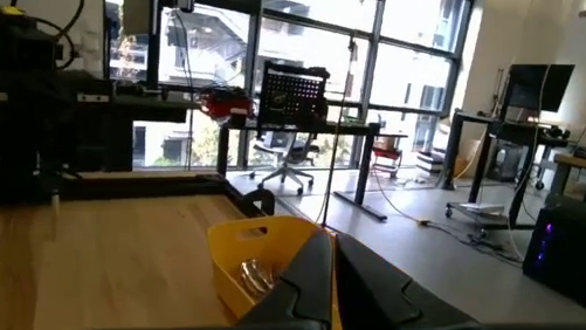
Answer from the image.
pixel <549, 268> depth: 2397 mm.
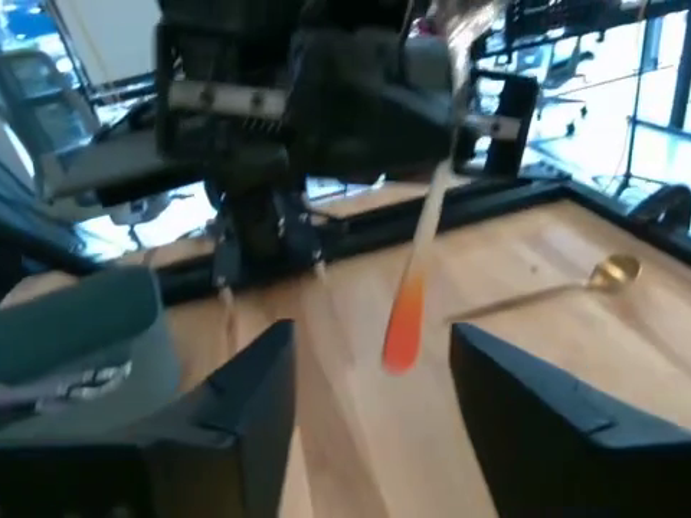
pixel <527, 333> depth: 382 mm.
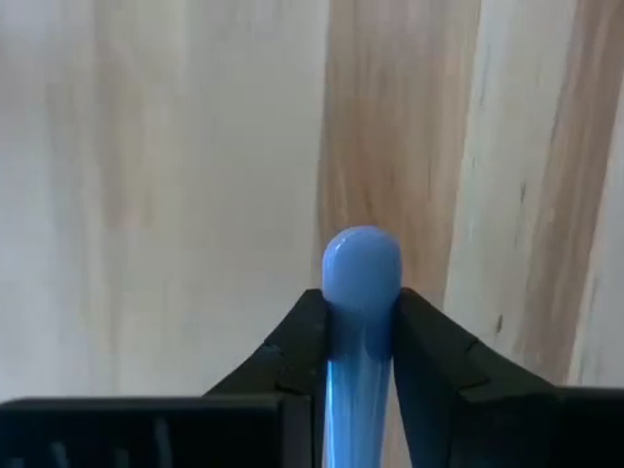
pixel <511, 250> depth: 129 mm.
